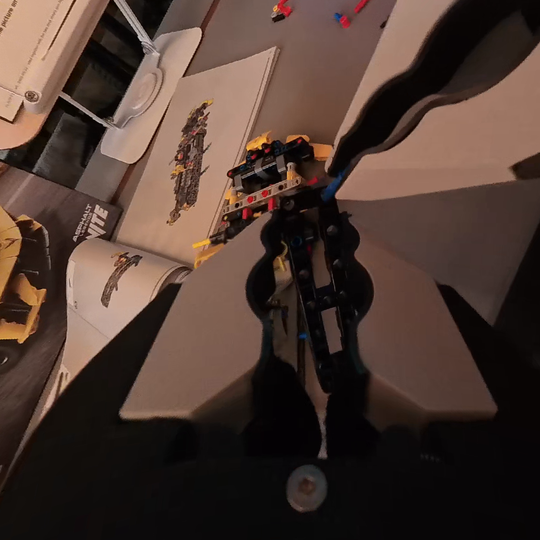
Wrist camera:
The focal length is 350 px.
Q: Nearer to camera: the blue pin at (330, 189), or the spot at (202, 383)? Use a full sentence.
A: Between the blue pin at (330, 189) and the spot at (202, 383), the one closer to the camera is the spot at (202, 383).
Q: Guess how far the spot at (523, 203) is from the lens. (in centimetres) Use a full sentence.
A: The spot at (523, 203) appears at a camera distance of 17.7 cm.
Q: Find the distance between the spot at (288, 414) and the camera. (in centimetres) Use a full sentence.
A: From where the picture was taken, the spot at (288, 414) is about 22.5 cm away.
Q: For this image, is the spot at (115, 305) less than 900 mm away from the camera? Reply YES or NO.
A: YES
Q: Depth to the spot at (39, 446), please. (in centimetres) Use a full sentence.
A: In camera coordinates, the spot at (39, 446) has a depth of 6.6 cm.
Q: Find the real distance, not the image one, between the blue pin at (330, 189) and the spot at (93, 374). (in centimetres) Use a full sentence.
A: The blue pin at (330, 189) and the spot at (93, 374) are 9.2 cm apart.
